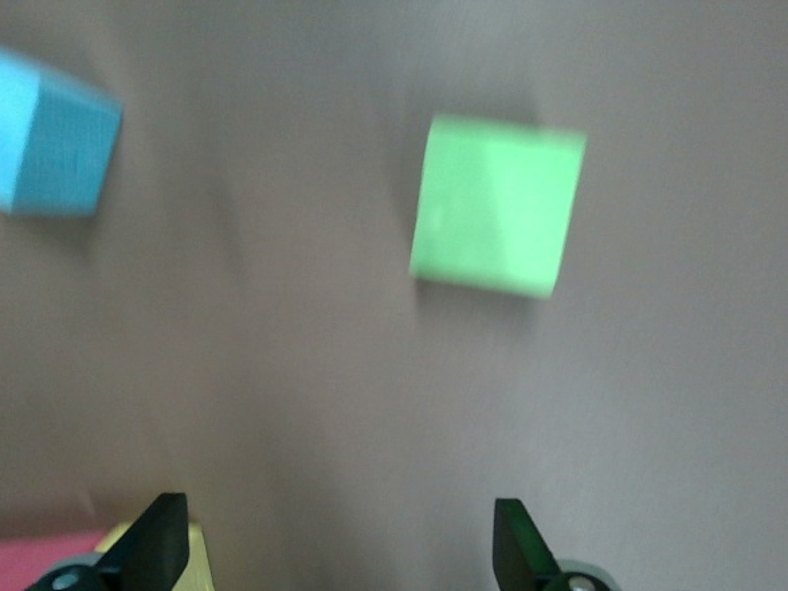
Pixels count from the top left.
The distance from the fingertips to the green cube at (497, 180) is 0.14 meters.
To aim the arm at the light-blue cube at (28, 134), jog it 0.15 meters left and 0.14 meters up.
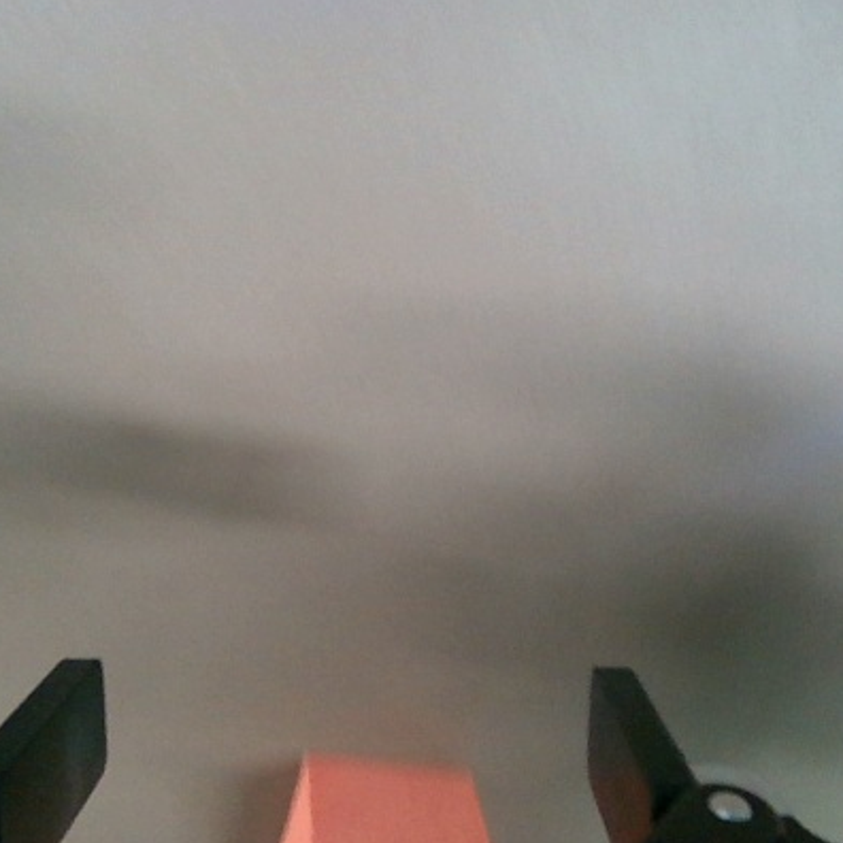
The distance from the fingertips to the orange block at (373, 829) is 0.13 meters.
